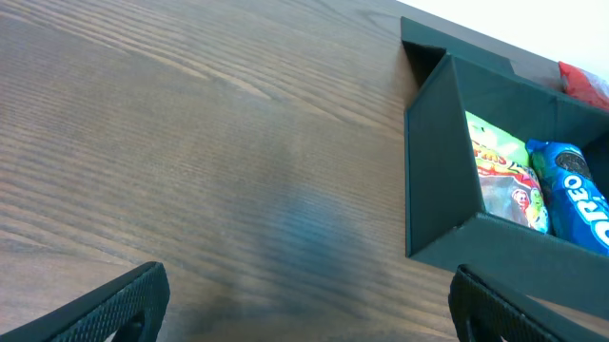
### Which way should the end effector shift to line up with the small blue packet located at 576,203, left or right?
Right

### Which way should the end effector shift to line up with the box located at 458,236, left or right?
Right

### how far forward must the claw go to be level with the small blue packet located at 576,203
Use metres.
Roughly 0.164 m

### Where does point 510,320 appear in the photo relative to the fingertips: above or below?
Below

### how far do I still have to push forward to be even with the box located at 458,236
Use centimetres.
Roughly 9.2 cm

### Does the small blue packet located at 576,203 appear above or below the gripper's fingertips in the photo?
Above

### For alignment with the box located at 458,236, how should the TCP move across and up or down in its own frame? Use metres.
Right 0.099 m, then down 0.054 m

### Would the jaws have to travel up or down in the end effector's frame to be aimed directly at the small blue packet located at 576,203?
Down

